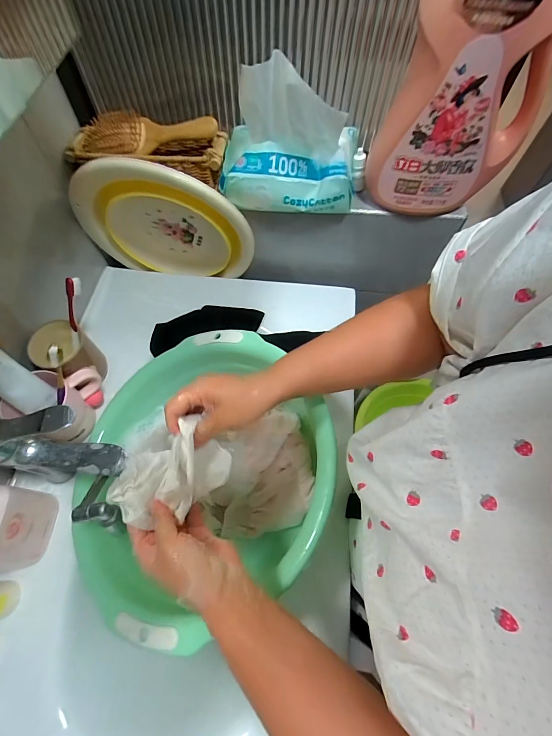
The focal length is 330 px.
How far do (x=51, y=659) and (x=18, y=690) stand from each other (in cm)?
3.8

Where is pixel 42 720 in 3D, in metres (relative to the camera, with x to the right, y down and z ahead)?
(-0.270, 0.407, 0.353)

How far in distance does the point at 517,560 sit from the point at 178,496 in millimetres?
246

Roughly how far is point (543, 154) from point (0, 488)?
2.121 metres

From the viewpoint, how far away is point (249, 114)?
472 mm

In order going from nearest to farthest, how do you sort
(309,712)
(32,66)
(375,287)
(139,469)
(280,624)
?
(309,712)
(280,624)
(139,469)
(32,66)
(375,287)

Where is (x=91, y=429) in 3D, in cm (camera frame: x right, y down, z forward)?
(-29.2, 9.8, 50.3)

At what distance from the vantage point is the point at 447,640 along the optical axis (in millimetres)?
184

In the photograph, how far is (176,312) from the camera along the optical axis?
0.601m

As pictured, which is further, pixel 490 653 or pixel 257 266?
pixel 257 266

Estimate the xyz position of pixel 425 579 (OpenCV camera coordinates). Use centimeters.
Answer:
(9.3, 13.4, 21.3)

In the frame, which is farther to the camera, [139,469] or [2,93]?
[2,93]

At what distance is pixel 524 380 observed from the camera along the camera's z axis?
0.633ft

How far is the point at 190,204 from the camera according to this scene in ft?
1.620

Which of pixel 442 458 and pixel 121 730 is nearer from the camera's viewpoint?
pixel 442 458

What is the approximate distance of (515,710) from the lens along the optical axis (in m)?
0.147

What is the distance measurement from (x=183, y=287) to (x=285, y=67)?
1.153 ft

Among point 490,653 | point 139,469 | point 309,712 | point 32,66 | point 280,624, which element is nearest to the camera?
point 490,653

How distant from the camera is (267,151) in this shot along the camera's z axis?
491 mm

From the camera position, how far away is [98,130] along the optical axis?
50.9 centimetres

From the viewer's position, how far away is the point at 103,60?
492 mm

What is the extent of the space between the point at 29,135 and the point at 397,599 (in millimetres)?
676

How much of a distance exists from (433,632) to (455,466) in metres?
0.097
